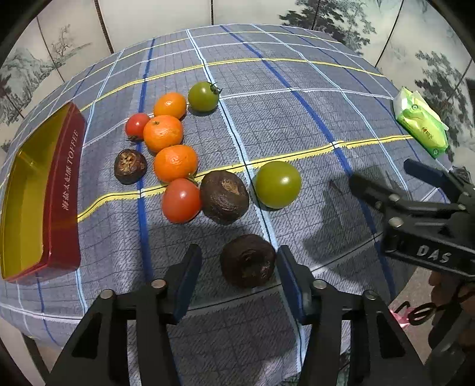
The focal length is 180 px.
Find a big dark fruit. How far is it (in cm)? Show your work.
Position in the image: (224, 197)
Opposite edges: (200, 199), (248, 196)
Size in pixels = sqrt((248 - 200)^2 + (199 - 196)^2) = 48 px
Physical size ≈ 3.5 cm
Depth = focal length * physical size / size in pixels = 180 * 3.5 / 48 = 13.1 cm
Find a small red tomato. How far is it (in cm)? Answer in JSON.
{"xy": [137, 126], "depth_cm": 15.6}
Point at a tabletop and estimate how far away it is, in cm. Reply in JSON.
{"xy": [312, 98], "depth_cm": 21.3}
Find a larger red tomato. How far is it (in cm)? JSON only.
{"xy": [181, 200], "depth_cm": 12.3}
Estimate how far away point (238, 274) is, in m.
0.11
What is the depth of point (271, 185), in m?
0.13
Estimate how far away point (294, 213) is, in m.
0.15
